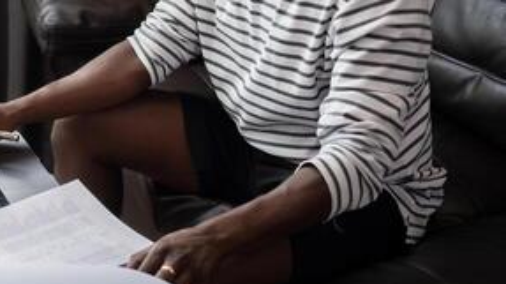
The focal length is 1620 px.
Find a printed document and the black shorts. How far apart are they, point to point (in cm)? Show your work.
Printed document: pixel (39, 233), depth ≈ 198.2 cm
Black shorts: pixel (270, 171), depth ≈ 230.5 cm
Difference in the image plane ≈ 32.6 cm
Depth difference = 230.5 - 198.2 = 32.3 cm
Straight-line distance = √(difference in the image plane² + depth difference²) = √(32.6² + 32.3²) = 45.9 cm
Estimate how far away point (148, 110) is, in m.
2.325
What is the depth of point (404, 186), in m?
2.184
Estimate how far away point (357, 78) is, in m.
2.035
